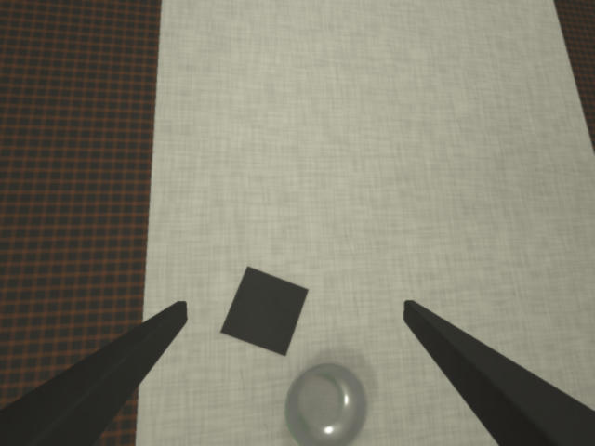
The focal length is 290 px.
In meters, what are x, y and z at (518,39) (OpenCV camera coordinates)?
(0.420, -0.349, 0.554)

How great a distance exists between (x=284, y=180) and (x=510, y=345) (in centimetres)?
40.8

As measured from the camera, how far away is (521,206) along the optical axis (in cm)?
47.7

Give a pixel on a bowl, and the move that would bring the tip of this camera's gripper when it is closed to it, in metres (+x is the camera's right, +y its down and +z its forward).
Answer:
(326, 405), offset (0.038, 0.188, 0.227)

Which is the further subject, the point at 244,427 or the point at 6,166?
the point at 6,166

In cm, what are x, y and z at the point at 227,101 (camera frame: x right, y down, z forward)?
(-10.5, -18.1, 43.5)

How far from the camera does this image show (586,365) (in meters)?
0.44

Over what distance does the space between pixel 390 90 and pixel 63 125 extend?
4.715ft

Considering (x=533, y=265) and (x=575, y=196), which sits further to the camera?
(x=575, y=196)

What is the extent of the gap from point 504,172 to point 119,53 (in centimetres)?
166.0

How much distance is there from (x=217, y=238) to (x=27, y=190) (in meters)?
1.30

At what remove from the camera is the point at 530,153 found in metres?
0.50

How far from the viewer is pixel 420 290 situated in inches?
16.58

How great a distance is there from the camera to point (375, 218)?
43.3 cm

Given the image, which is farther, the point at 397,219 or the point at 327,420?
the point at 397,219

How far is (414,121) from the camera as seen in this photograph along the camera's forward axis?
48.0 cm

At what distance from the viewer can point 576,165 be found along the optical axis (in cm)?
51.3

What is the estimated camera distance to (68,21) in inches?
54.33

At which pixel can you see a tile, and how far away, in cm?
[265,311], 38.0 cm
